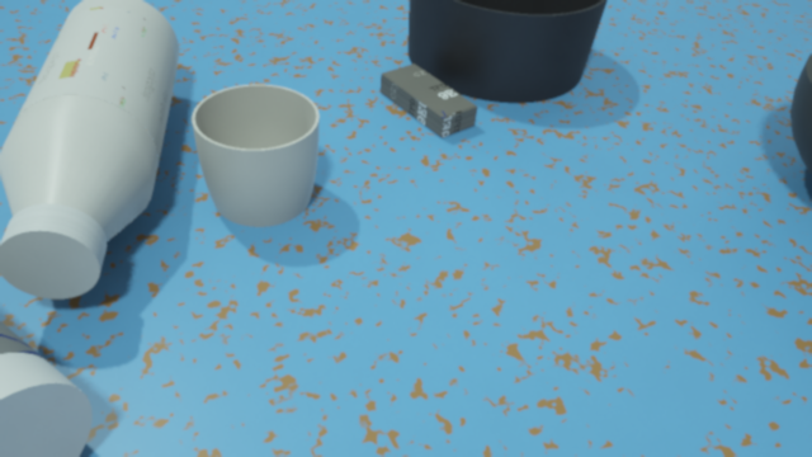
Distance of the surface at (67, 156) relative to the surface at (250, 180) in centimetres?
roughly 6.2 cm

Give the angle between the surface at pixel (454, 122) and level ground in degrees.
roughly 89°

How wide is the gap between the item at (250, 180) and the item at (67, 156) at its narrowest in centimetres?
roughly 1.5 cm

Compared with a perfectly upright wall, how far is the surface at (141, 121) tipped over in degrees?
roughly 31°

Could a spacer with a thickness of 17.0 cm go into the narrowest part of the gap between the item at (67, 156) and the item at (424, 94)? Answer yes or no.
no

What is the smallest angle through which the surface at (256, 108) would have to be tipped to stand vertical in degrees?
roughly 2°

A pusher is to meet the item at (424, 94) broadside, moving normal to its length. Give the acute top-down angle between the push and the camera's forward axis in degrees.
roughly 52°

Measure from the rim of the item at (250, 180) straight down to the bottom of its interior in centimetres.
roughly 3.7 cm

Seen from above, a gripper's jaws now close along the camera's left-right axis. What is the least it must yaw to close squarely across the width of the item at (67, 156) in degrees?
roughly 13°

